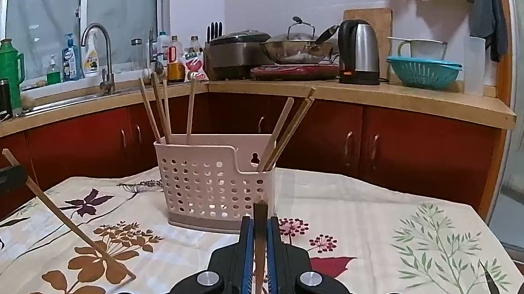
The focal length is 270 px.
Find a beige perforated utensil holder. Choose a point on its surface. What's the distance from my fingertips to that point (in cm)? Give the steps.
Where the fingertips would meet: pixel (262, 233), depth: about 12.9 cm
Beige perforated utensil holder: pixel (211, 183), depth: about 40.3 cm
Forward = object depth - fingertip depth = 40.3 - 12.9 = 27.4 cm
Right of the fingertips: about -7.4 cm
Down from the fingertips: about 0.1 cm
Distance = sqrt(forward^2 + right^2 + down^2) = sqrt(27.4^2 + (-7.4)^2 + 0.1^2) = 28.4 cm
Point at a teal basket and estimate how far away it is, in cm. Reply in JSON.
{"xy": [416, 73], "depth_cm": 81.3}
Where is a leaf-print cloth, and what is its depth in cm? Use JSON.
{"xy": [382, 241], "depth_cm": 38.0}
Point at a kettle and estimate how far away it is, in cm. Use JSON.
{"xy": [360, 65], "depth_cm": 83.1}
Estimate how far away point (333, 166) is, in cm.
81.1
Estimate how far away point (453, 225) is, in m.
0.389
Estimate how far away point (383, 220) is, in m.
0.435
